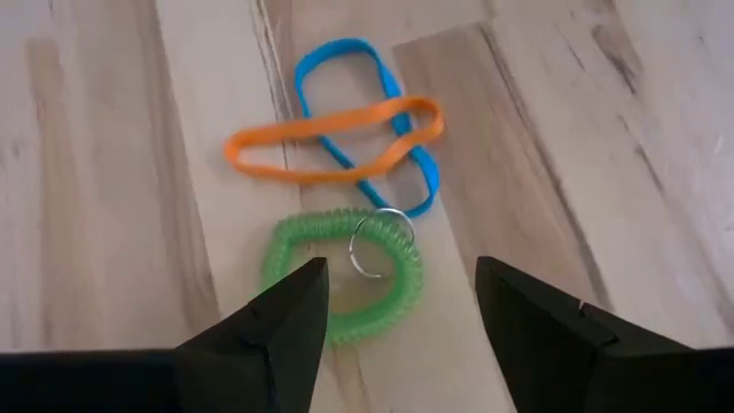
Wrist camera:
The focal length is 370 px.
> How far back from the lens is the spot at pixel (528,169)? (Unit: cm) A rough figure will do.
Roughly 13cm
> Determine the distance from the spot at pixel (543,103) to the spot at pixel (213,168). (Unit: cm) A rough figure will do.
Roughly 13cm
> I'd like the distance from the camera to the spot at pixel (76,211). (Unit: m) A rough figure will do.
Roughly 0.14m
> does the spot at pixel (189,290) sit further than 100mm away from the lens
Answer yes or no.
Yes
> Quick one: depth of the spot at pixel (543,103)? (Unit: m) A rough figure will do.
Roughly 0.14m
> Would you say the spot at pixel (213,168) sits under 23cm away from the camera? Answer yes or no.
Yes
